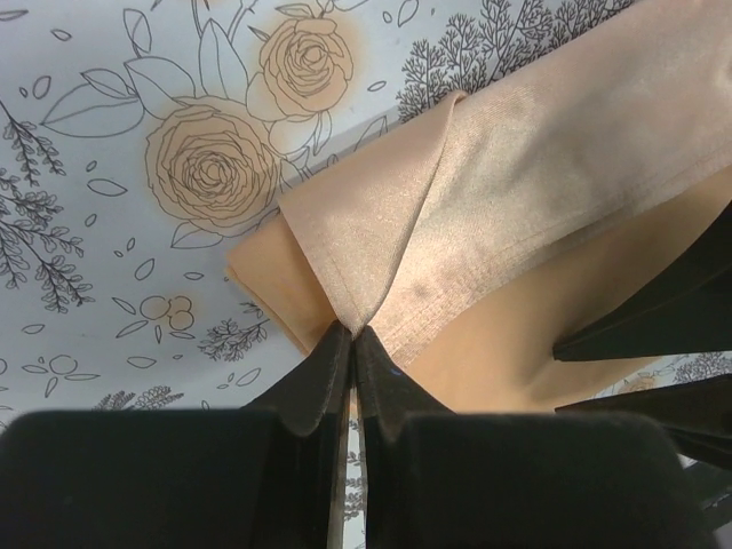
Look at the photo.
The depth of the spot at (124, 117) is 0.12 m.
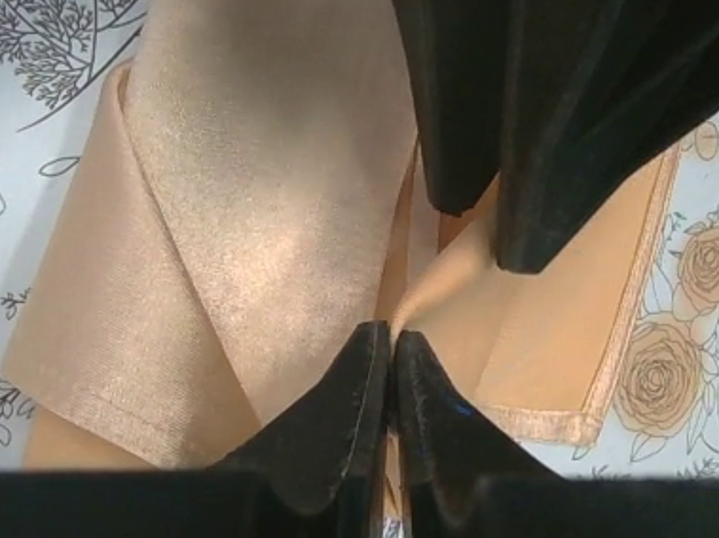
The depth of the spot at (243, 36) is 0.18 m.
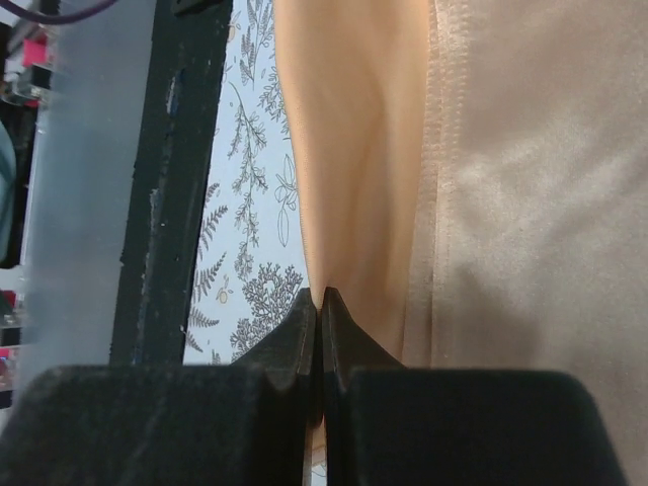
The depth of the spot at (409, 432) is 0.03 m.
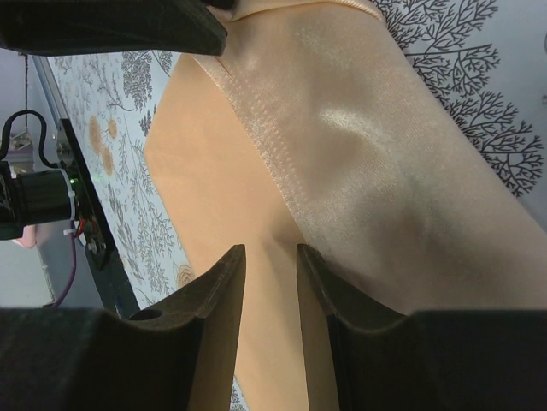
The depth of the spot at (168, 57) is 0.22 m.
